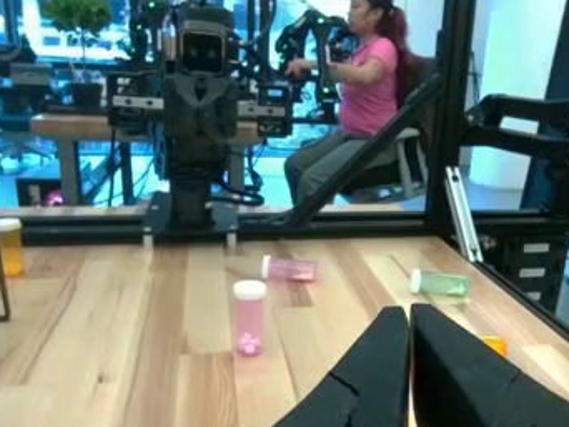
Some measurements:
What side-to-side motion aligns the claw with the white bottle cap at (248,289)?
a. 0.102 m left b. 0.102 m right
Answer: a.
Is the white bottle cap at (248,289) beyond where the jaws end up after a 0.6 m advance along their pointing direction?
a. No b. Yes
Answer: a.
